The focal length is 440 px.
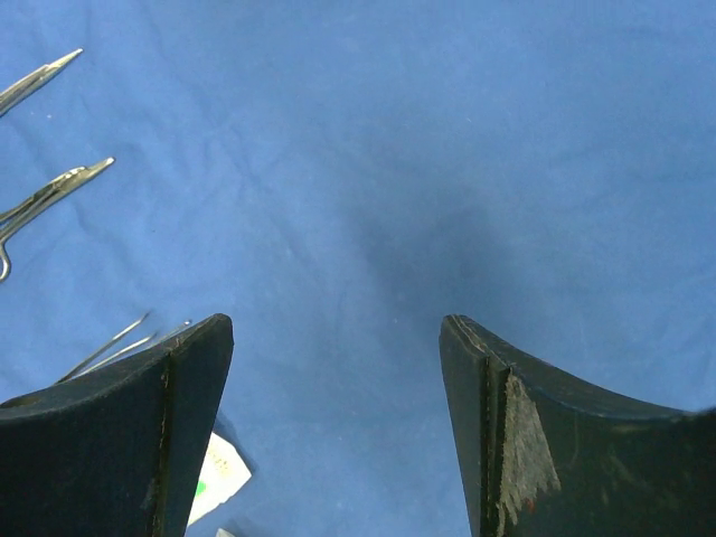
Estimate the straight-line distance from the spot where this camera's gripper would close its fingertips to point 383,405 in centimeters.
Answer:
11.2

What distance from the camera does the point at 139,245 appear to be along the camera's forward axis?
281 millimetres

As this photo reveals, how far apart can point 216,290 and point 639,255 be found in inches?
9.09

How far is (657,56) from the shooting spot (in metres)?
0.209

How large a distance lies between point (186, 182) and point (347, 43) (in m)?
0.127

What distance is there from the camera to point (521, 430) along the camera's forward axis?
8.1 centimetres

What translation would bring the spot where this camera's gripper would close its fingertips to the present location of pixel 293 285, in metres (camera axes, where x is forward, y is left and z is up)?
(0.106, 0.030, 0.009)

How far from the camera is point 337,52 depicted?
24.8 cm

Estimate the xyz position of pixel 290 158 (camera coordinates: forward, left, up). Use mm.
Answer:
(255, 40, 66)

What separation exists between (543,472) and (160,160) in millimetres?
277

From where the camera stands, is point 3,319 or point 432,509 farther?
point 3,319

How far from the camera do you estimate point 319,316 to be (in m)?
0.252

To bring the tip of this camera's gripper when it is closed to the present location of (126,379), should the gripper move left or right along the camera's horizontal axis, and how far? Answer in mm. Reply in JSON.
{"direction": "left", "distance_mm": 37}

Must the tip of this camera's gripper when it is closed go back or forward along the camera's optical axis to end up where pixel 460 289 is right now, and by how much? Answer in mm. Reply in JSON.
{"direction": "forward", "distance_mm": 83}

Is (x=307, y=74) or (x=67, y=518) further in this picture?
(x=307, y=74)

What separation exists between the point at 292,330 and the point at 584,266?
16.0cm

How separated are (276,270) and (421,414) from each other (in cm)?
11.5

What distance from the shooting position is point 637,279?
0.212 meters

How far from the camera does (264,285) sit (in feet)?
0.853

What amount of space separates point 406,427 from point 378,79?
19.2cm

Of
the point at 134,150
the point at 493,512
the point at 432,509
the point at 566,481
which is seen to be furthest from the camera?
the point at 134,150

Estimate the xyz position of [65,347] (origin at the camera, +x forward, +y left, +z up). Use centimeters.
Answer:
(29.7, 20.0, -5.1)

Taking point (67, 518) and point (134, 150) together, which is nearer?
point (67, 518)

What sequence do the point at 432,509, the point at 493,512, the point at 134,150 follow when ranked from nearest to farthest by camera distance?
the point at 493,512, the point at 432,509, the point at 134,150

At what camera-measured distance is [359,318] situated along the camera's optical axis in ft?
0.808

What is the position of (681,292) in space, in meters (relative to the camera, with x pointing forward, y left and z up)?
(0.208, -0.154, -0.010)

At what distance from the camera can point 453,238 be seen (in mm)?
233
